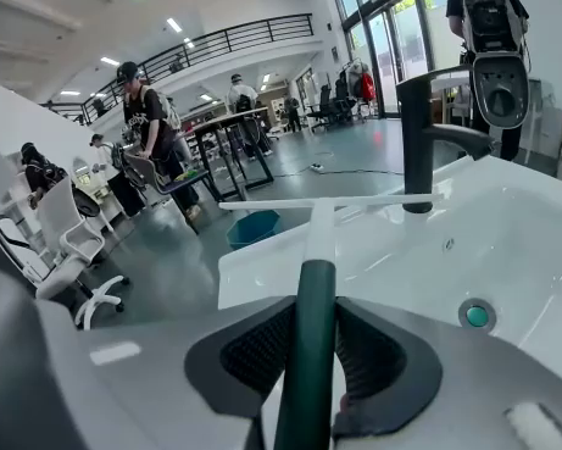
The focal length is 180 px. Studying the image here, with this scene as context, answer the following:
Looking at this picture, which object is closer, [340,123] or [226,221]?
[226,221]

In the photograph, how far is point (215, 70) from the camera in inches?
150.54

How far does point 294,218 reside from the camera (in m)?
1.194

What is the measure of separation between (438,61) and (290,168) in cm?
283.8

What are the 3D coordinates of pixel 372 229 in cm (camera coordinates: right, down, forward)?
(11.9, 0.8, 22.0)

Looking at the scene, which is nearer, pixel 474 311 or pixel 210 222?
pixel 474 311

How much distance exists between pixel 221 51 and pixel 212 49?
0.860 feet

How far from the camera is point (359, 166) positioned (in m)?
1.543

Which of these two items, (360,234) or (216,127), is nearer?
(360,234)

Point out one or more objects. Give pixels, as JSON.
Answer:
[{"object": "basin", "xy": [557, 227]}, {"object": "dark green handle", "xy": [304, 385]}, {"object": "thin white blade", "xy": [328, 203]}]

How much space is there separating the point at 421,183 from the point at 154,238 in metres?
2.183

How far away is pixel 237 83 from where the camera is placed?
240.7 centimetres

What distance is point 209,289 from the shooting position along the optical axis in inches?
37.33

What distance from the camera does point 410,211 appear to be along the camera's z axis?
0.215 meters

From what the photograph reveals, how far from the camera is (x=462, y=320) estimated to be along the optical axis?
162 mm

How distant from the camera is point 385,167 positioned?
1.357 metres

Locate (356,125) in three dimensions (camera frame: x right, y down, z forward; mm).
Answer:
(1578, -2164, 3361)

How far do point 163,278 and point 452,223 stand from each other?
1.451 meters
